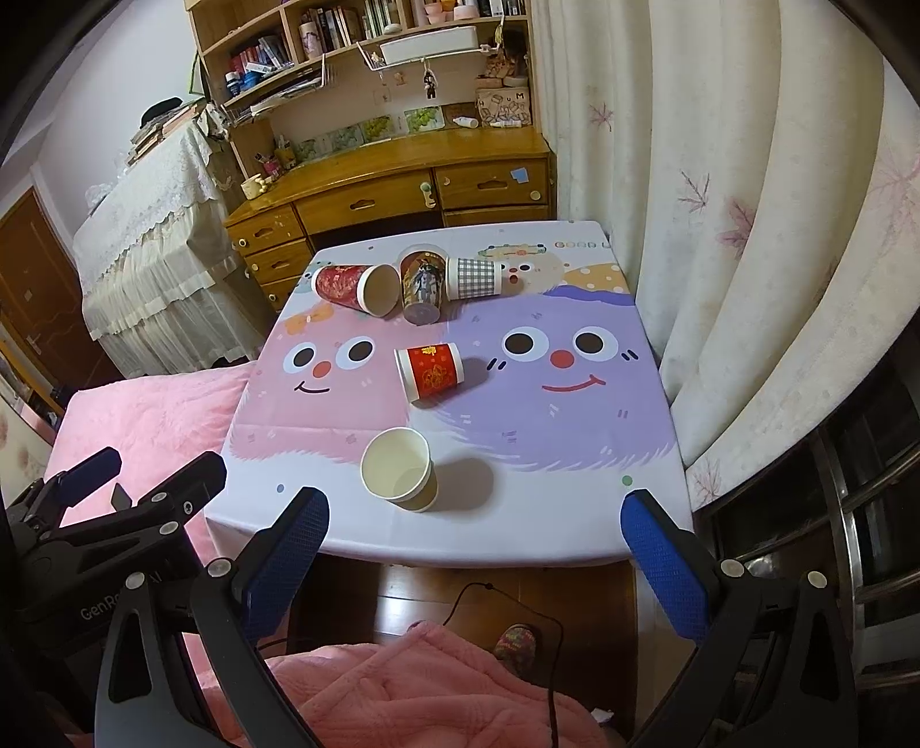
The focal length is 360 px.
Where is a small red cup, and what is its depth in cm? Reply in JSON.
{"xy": [430, 371], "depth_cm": 46.4}
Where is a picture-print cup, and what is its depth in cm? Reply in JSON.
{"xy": [423, 283], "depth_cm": 56.3}
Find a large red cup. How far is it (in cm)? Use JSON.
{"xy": [357, 286], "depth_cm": 57.0}
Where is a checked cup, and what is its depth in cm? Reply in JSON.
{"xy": [475, 278], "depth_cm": 57.8}
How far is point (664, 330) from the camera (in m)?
0.482
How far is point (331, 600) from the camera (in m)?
1.023
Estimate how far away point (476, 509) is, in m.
0.407
